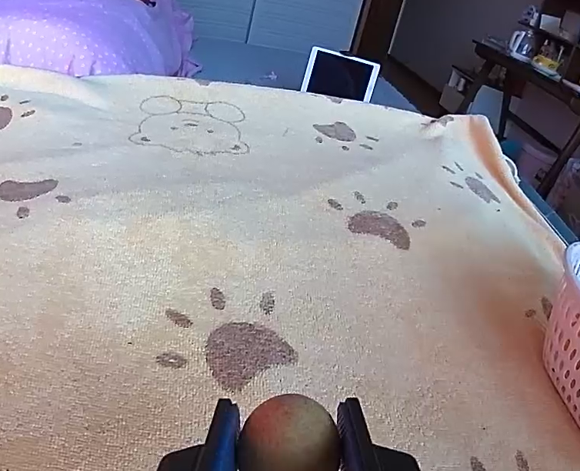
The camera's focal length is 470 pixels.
Q1. Give the depth of the spot at pixel column 40, row 197 relative to the camera. Measure in cm. Number only.
A1. 26.8

Q2. Of the two, the spot at pixel column 141, row 357 and the spot at pixel column 181, row 40, which is closest to the camera?
A2. spot at pixel column 141, row 357

Q3. I'd like the distance from the camera to the spot at pixel column 416, row 85. Measure in cm. Number only.
A3. 432.8

Q4. Tell me: the spot at pixel column 343, row 87 or the spot at pixel column 520, row 253, which is nearer the camera?
A4. spot at pixel column 520, row 253

Q5. I want to know how far the spot at pixel column 40, row 197 is from the spot at pixel column 416, row 85. Measure in cm. Number only.
A5. 452.3

Q6. I need the actual distance from the spot at pixel column 520, row 253 to the spot at pixel column 181, row 40, not the on-screen one. Measure in cm. Number only.
A6. 182.8

